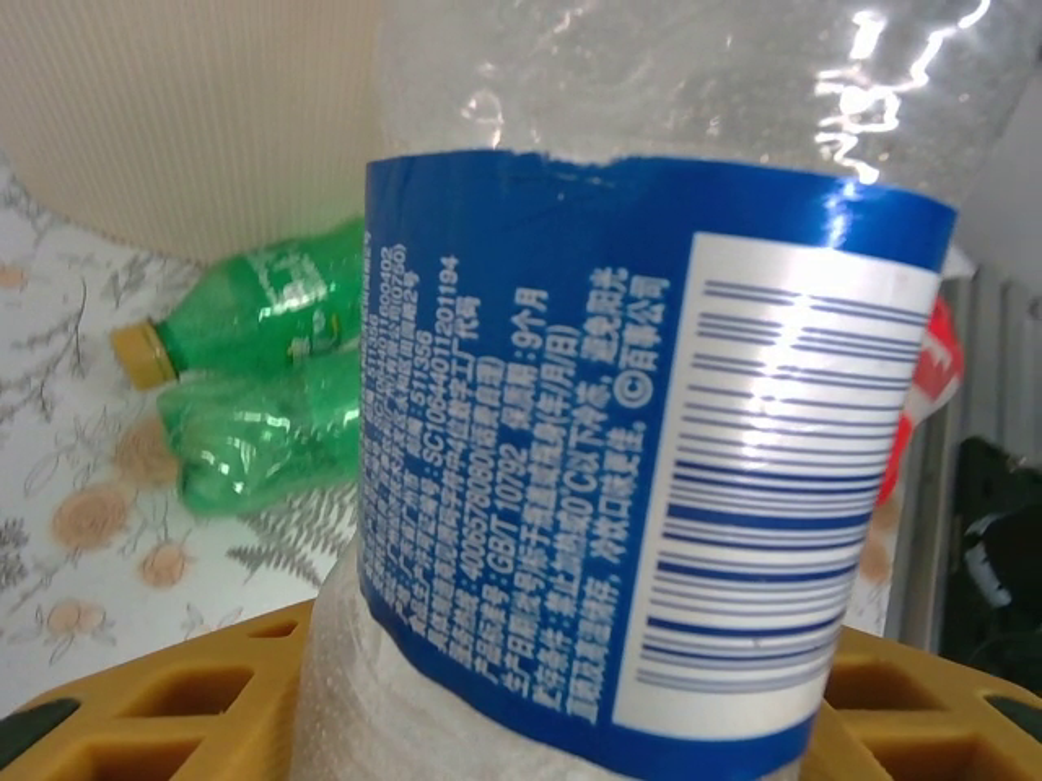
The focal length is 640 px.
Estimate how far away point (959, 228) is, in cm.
62.4
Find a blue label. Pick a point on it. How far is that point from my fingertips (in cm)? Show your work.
Where the fingertips would meet: pixel (527, 629), depth ≈ 9.3 cm
Blue label: pixel (639, 366), depth ≈ 4.6 cm
Ahead = object depth - fingertip depth = 4.6 - 9.3 = -4.7 cm
Right of the fingertips ≈ 0.7 cm
Down from the fingertips ≈ -3.7 cm
Total distance = √(ahead² + right² + down²) = √((-4.7)² + 0.7² + (-3.7)²) = 6.0 cm
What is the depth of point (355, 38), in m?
0.264
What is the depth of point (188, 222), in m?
0.330
